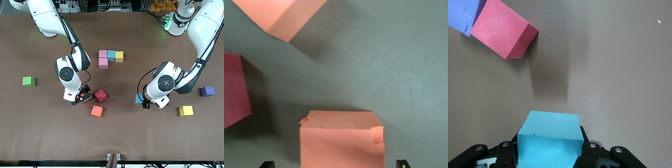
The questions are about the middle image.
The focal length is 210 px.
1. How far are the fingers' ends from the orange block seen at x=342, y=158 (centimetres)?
About 1.7 cm
